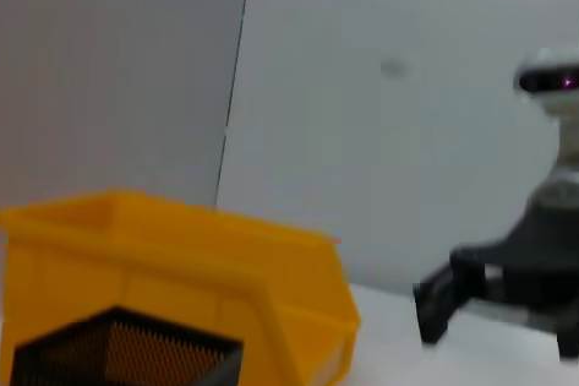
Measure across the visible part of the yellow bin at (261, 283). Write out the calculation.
Physical span ~ 23.8 cm
Edge pixels: (7, 273), (351, 354)
Span in pixels = sqrt((351 - 7)**2 + (354 - 273)**2) = 353 px
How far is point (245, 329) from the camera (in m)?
0.44
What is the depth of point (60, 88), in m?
0.64
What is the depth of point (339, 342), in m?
0.52
